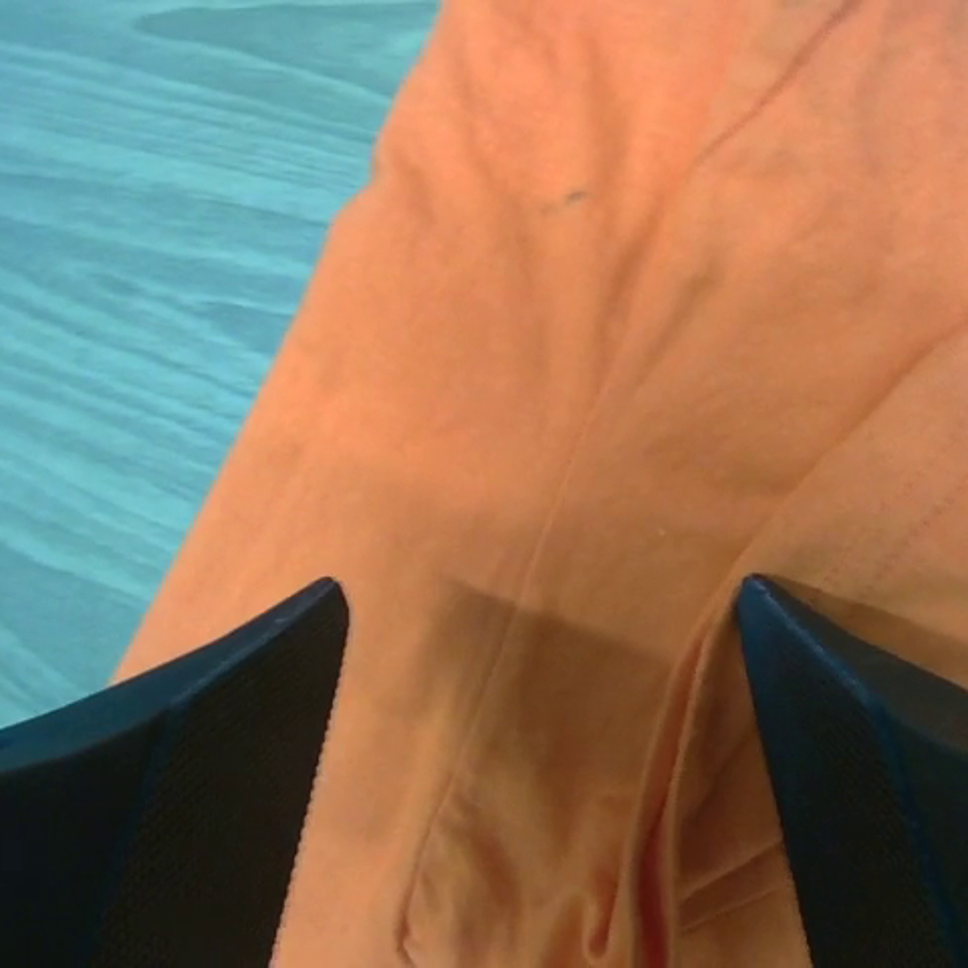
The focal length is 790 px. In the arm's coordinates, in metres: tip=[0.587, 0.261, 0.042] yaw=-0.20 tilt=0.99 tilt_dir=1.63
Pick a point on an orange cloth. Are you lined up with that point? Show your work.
Orange cloth: pixel (817, 293)
Spot straight below the gripper: (563, 589)
Error right in the image ≈ 0.051 m
Error up in the image ≈ 0.056 m
Image right, in the arm's axes = (cos(yaw), sin(yaw)) = (cos(-0.20), sin(-0.20)) = (0.980, -0.199)
Image up, in the arm's axes = (-sin(yaw), cos(yaw)) = (0.199, 0.980)
Move = error right · image right + error up · image up = 0.051 · (0.980, -0.199) + 0.056 · (0.199, 0.980) = (0.061, 0.045) m
New position = tip + move = (0.587, 0.261) + (0.061, 0.045) = (0.648, 0.306) m
Distance to move = √(0.061² + 0.045²) = 0.076 m
Lined up (within 0.02 m)? 0.076 ≥ 0.02, so no
